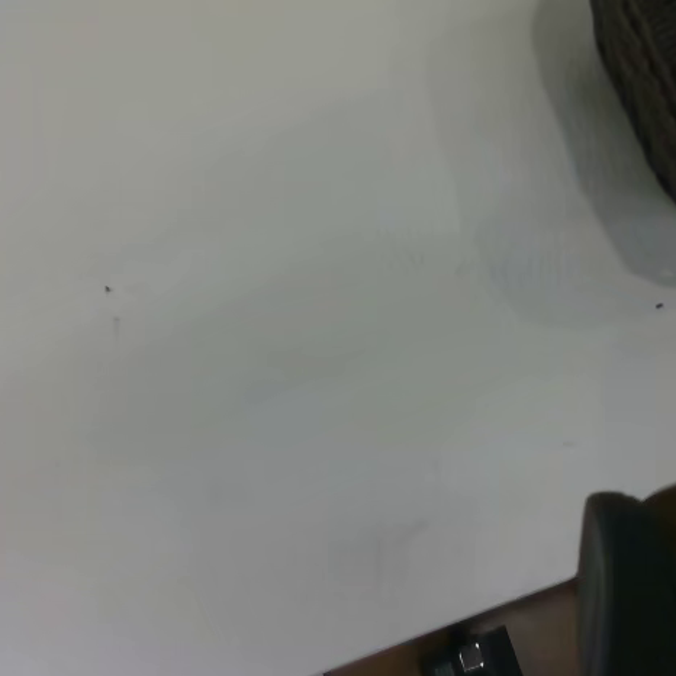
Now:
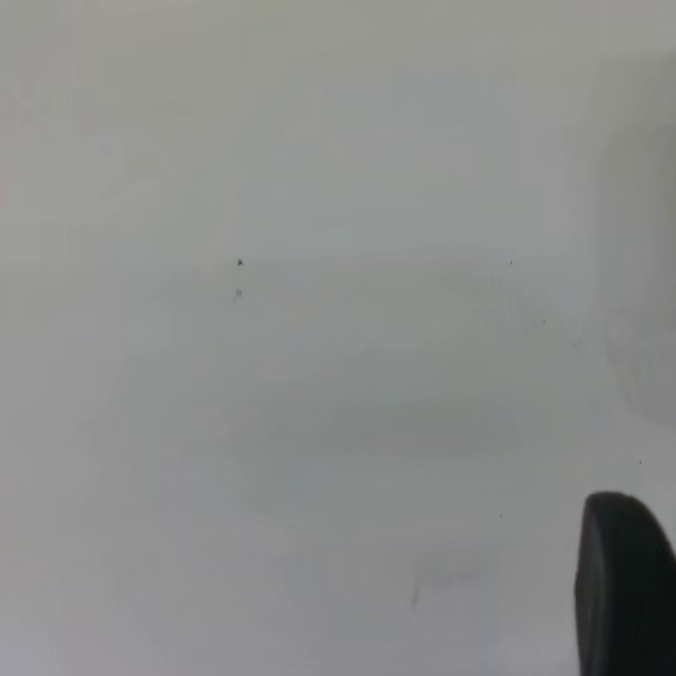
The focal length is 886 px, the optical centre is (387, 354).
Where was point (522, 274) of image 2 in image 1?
[387, 216]
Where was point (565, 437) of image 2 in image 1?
[471, 367]
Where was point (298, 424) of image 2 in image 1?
[217, 433]
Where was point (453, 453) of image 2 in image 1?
[372, 415]
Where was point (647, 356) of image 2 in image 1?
[526, 263]
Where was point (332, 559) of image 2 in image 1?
[290, 551]
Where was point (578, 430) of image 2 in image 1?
[481, 356]
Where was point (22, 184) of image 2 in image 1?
out of view
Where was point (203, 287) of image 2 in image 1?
[78, 324]
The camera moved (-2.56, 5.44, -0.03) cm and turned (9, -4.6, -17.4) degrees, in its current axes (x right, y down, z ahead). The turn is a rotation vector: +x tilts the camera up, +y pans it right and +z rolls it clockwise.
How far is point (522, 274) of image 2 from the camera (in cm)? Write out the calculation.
In image 1: (387, 216)
Lens distortion: small
Corrected for the turn = (387, 216) rotated by (-9, 4.6, 17.4) degrees = (477, 371)
Disparity in y = 371 - 274 = 97 px
Pixels from centre = 371 - 354 = 17 px
Depth = (focal length * move down - pixels from centre * move ahead) / disparity = (886 * 5.44 - 17 * (-0.03)) / 97 = (4819.84 - (-0.51)) / 97 = 4820.35 / 97 = 49.7 cm
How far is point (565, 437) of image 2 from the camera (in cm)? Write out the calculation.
In image 1: (471, 367)
Lens distortion: small
Corrected for the turn = (471, 367) rotated by (-9, 4.6, 17.4) degrees = (515, 543)
Disparity in y = 543 - 437 = 106 px
Pixels from centre = 543 - 354 = 189 px
Depth = (focal length * move down - pixels from centre * move ahead) / disparity = (886 * 5.44 - 189 * (-0.03)) / 106 = (4819.84 - (-5.67)) / 106 = 4825.51 / 106 = 45.5 cm
